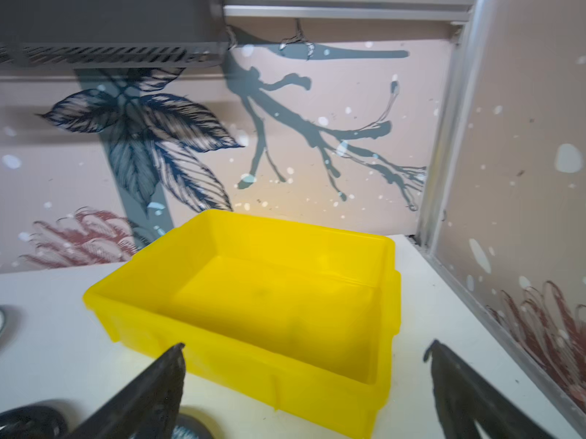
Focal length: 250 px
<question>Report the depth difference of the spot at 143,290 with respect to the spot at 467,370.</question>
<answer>Just about 12.5 inches.</answer>
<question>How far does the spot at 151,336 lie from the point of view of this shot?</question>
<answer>Maybe 12.0 inches.</answer>
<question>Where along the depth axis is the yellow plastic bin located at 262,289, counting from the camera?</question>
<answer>Roughly 17.3 inches.</answer>
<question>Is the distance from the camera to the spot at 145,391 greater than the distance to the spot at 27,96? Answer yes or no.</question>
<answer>no</answer>
